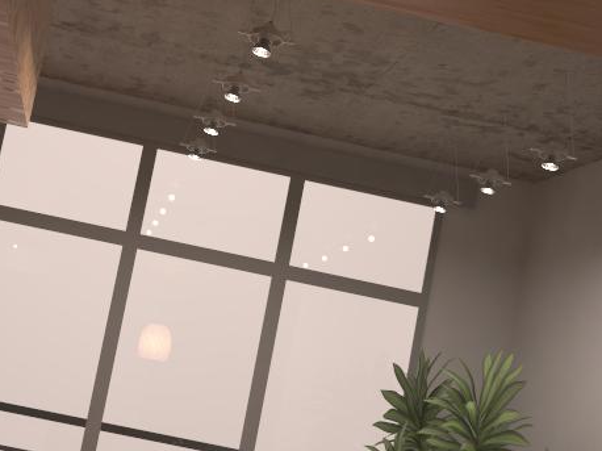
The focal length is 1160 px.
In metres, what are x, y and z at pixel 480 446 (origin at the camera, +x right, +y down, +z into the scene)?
(0.94, 1.17, 6.33)

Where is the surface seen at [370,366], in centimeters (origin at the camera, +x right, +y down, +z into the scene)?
(45, 94, 786)

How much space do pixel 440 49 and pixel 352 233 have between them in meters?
2.44

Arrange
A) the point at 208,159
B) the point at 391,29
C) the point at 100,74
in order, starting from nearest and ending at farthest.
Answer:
the point at 391,29 < the point at 100,74 < the point at 208,159

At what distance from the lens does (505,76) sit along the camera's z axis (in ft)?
19.6

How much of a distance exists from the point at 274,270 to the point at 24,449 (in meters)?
2.02

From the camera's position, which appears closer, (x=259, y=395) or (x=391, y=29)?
(x=391, y=29)

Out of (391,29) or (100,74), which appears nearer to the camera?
(391,29)

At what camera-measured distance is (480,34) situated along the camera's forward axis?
17.7 ft

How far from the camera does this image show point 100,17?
6.09 meters

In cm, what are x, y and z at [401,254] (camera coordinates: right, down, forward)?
(67, 20, 799)

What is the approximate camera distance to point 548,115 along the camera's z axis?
6511 mm

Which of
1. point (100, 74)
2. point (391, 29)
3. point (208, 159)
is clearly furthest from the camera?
point (208, 159)

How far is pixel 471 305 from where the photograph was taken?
8.05 m

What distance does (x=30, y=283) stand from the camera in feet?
24.5

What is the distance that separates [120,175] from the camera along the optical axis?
767 cm

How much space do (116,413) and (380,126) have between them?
2.51 metres

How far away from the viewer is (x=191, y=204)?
7.74 meters

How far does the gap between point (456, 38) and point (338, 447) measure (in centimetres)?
328

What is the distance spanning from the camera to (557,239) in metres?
7.65

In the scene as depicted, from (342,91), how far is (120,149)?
1745 mm

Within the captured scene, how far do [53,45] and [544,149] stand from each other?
2.95 metres

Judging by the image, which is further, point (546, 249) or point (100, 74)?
point (546, 249)
